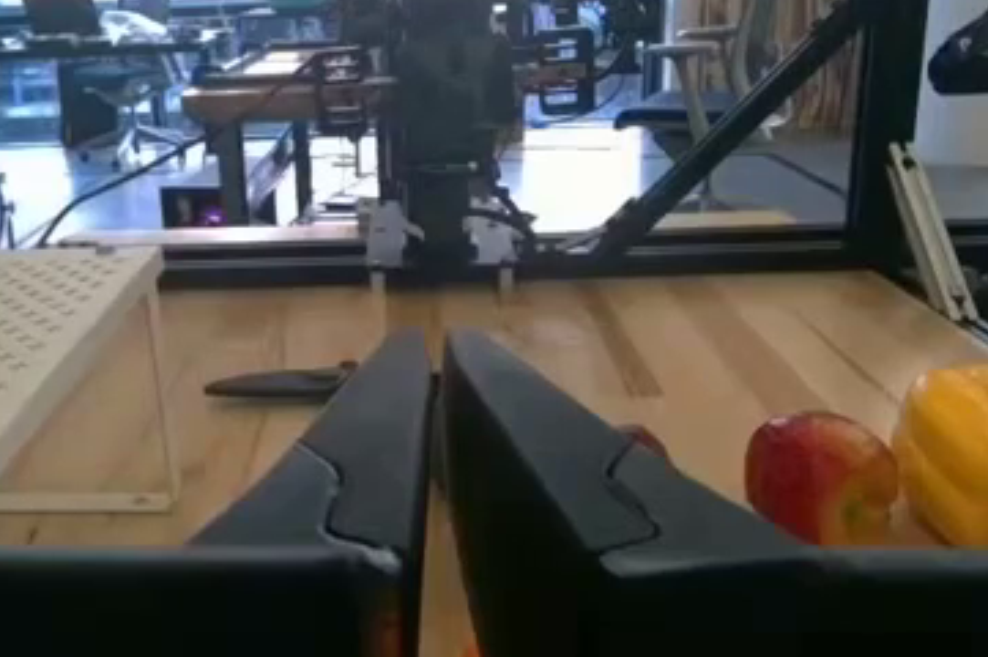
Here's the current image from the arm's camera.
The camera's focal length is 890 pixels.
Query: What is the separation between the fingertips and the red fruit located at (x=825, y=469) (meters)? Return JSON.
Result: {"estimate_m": 0.335}
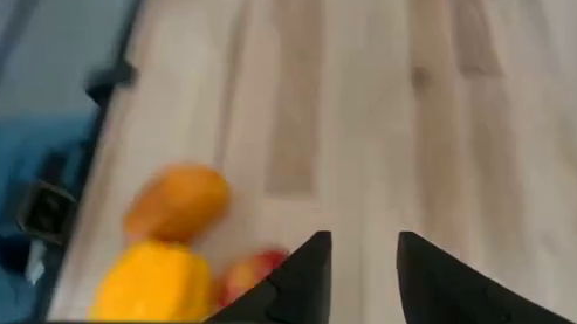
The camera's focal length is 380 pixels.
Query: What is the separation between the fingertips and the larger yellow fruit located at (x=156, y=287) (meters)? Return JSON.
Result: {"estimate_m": 0.200}
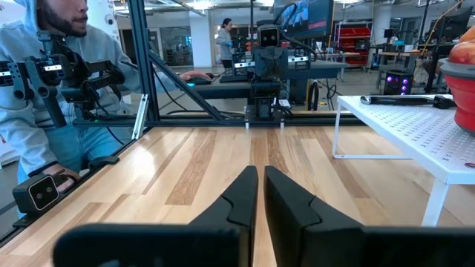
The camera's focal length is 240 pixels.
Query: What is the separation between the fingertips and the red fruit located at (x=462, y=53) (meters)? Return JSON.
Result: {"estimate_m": 0.291}
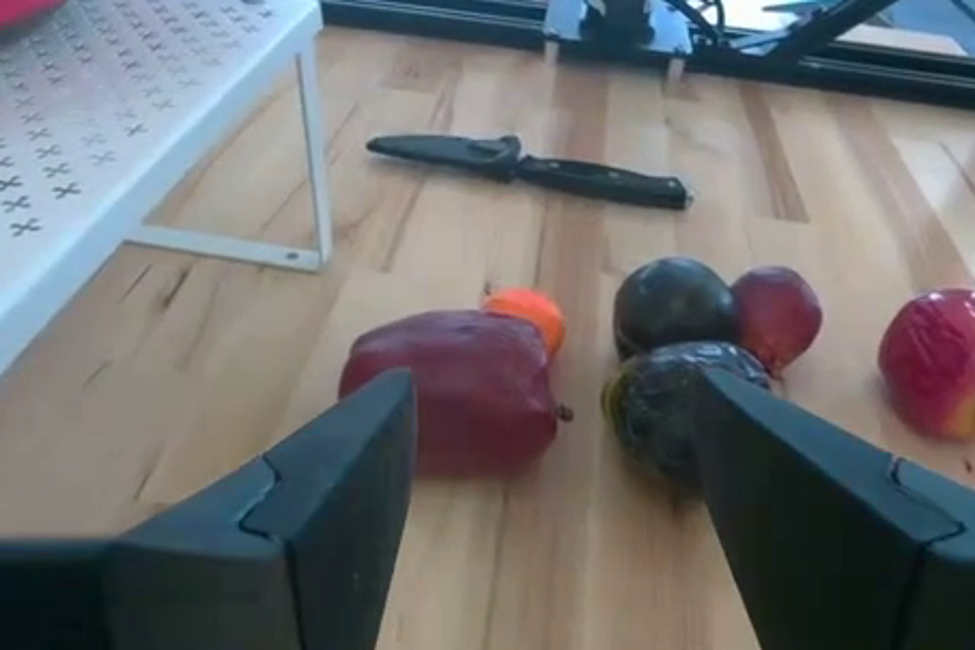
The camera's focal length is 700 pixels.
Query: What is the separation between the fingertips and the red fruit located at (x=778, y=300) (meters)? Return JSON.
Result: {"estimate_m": 0.237}
